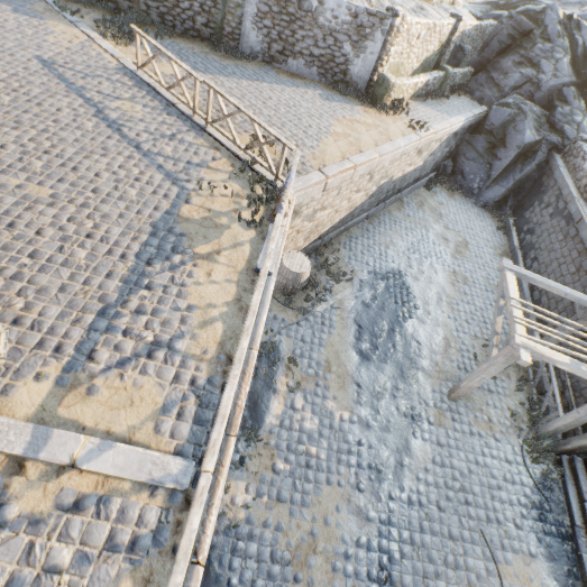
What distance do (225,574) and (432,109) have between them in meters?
18.4

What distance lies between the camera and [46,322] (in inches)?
220

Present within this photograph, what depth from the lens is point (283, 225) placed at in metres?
8.17

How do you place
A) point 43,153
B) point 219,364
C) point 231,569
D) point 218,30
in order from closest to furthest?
point 219,364
point 231,569
point 43,153
point 218,30

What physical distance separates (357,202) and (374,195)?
1.33 meters

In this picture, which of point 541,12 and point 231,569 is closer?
point 231,569

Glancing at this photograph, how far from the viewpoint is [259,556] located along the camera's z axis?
287 inches

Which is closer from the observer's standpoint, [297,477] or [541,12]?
[297,477]

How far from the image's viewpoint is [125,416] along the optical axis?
508cm

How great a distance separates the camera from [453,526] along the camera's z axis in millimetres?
8477

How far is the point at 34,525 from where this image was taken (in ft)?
13.8

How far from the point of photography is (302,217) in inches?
417

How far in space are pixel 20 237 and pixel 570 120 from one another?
2220cm

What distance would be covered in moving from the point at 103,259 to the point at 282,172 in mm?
5237

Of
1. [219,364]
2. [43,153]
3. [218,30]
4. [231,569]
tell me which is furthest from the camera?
[218,30]

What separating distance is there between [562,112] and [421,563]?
19.8m

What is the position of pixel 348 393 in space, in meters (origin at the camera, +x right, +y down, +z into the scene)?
(1.49, 2.66, 9.86)

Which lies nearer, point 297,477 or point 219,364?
point 219,364

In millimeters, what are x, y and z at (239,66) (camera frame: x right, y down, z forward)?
(-2112, -8926, 13563)

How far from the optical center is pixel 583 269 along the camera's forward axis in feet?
40.2

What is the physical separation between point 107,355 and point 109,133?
6.26 metres

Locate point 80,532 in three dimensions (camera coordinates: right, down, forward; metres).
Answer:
(-2.38, 2.65, 4.27)

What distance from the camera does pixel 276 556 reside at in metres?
7.36
